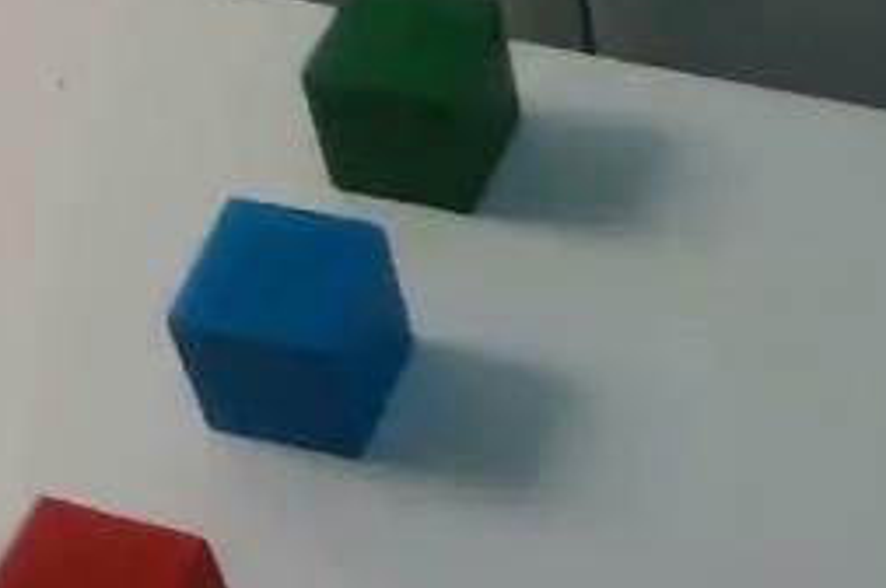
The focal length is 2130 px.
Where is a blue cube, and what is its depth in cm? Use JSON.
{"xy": [288, 327], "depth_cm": 58.8}
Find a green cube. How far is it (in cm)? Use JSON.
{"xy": [414, 99], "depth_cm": 65.0}
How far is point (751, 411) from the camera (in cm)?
62.8
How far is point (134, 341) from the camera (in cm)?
66.3
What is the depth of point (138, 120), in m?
0.726
